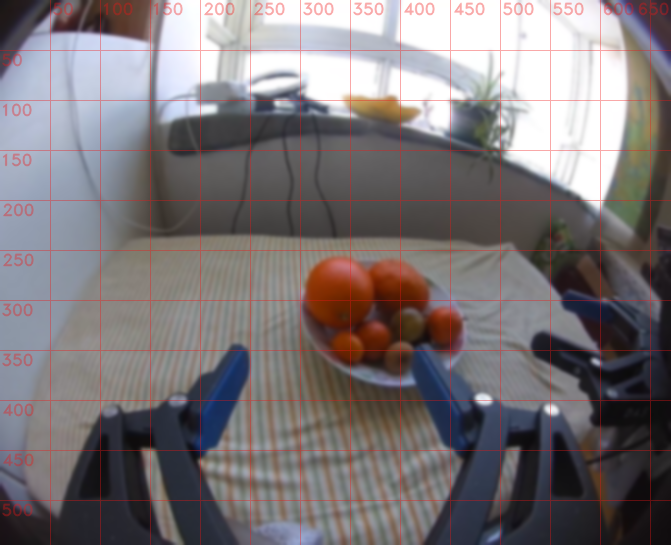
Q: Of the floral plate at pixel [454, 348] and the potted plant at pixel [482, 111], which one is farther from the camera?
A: the potted plant
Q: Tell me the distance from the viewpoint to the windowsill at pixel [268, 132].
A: 43.6 cm
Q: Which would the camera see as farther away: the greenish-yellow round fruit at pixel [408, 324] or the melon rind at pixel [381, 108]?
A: the melon rind
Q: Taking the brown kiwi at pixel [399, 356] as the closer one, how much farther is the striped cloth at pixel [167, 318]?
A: 4.5 cm
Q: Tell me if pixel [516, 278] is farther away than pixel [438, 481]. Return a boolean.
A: true
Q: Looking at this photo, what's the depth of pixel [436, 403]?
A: 8.0 cm
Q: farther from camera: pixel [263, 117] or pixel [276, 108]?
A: pixel [276, 108]
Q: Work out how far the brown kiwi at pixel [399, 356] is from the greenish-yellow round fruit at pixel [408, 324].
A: 3.6 cm
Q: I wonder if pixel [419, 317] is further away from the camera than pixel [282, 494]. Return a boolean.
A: true
